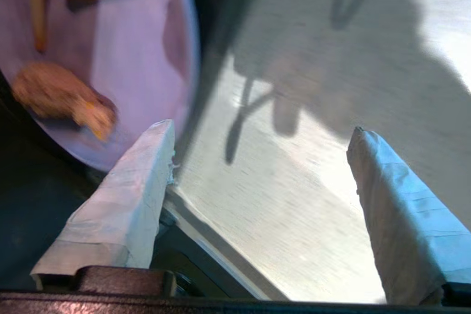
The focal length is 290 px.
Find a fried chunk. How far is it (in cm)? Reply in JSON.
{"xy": [54, 94], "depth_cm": 22.0}
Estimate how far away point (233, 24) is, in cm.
22.7
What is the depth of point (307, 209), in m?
0.263
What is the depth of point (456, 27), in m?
0.169
